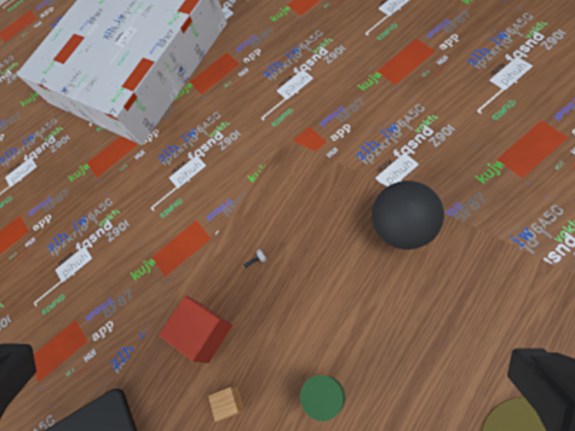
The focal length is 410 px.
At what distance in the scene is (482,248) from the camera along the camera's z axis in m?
0.411

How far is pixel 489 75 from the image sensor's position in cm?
48.1

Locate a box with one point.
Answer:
[124,58]

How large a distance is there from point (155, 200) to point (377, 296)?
0.925ft

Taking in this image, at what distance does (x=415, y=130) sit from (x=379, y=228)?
0.485 ft

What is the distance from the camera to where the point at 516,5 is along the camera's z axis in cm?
51.0

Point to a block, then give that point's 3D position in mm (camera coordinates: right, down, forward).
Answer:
[195, 331], at (-87, 109, 384)

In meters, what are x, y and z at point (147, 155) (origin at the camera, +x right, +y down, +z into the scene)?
(-0.182, -0.078, 0.525)

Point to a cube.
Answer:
(225, 403)

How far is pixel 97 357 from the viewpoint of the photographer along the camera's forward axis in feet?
1.433

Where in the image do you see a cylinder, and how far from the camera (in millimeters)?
[322,397], 338 millimeters

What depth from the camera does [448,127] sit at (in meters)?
0.466

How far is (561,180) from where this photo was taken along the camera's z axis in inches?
16.65

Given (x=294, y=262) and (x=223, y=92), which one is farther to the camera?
(x=223, y=92)

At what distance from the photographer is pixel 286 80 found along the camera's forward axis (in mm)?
530

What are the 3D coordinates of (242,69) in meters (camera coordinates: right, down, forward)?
(-0.060, -0.196, 0.550)

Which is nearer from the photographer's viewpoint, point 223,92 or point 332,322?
point 332,322

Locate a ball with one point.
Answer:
(407, 214)

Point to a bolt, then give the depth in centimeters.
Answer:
(256, 259), 43.7 centimeters

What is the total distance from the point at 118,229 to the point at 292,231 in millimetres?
215

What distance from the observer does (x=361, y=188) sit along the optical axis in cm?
45.7

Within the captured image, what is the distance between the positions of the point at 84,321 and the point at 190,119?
0.277m
